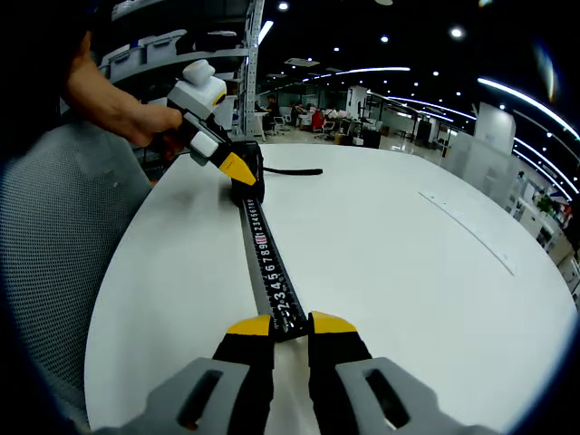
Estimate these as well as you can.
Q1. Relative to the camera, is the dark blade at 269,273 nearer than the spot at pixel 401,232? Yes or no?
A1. yes

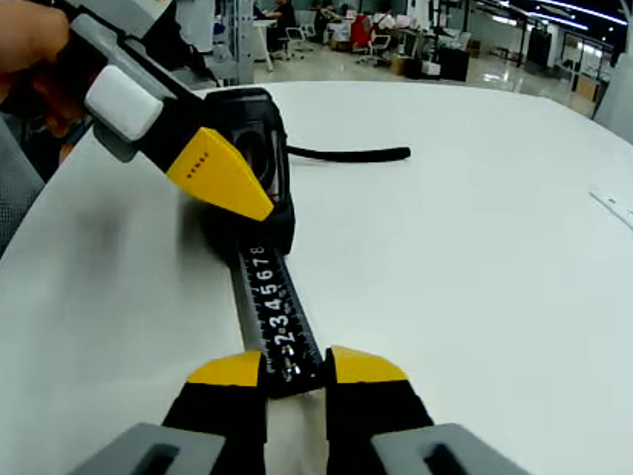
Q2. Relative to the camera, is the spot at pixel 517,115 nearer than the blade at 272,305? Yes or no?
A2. no

